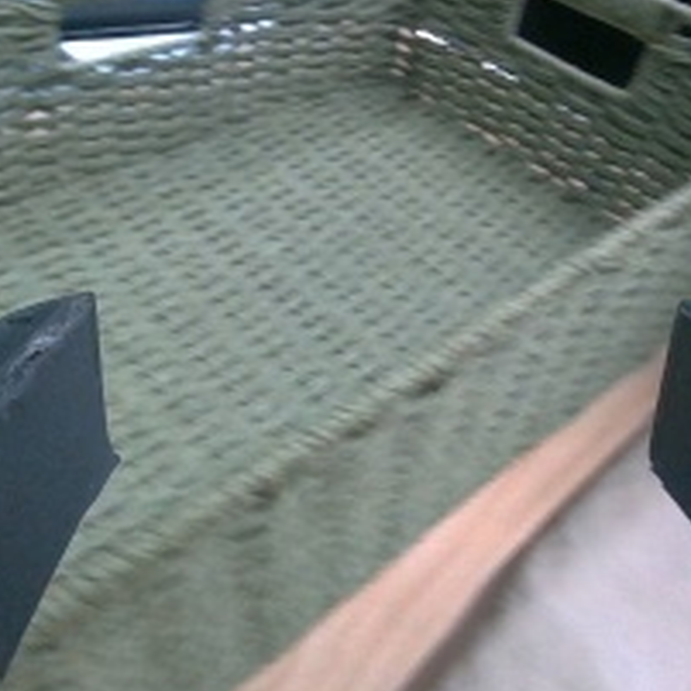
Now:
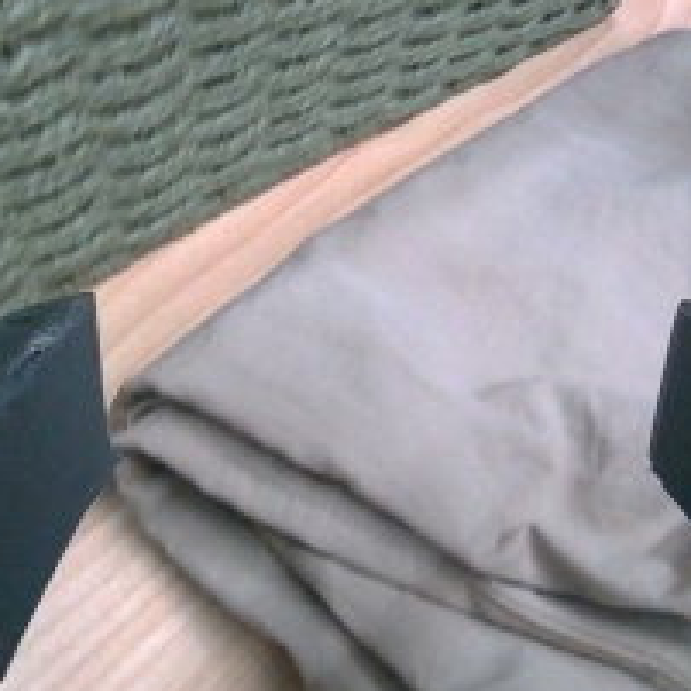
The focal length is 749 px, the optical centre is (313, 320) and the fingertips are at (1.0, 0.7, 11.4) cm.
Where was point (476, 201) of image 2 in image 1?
[645, 528]
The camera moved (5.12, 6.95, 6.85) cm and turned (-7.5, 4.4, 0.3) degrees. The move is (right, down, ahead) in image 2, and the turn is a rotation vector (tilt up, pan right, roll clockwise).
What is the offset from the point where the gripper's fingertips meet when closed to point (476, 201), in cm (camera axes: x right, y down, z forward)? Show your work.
Match in image 1: (645, 528)
Lens distortion: small
With the camera's turn undone = (645, 528) rotated by (7.5, -4.4, -0.3) degrees = (571, 419)
Disparity in y = 419 - 201 = 218 px
Pixels from centre = 419 - 320 = 99 px
Depth = (focal length × move down - pixels from centre × move ahead) / disparity = (749 × 6.95 - 99 × 6.85) / 218 = (5205.55 - 678.15) / 218 = 4527.4 / 218 = 20.8 cm
Right of the camera = (x - centre x) × depth / focal length = (476 - 313) × 20.8 / 749 = 4.5 cm
Down from the camera = (y - centre y) × depth / focal length = (201 - 320) × 20.8 / 749 = -3.3 cm
From the fingertips = (right, down, depth) - fingertips = (4.5, -3.3, 20.8) - (1.0, 0.7, 11.4) = (3.5, -4.0, 9.4) cm
Between the fingers? no
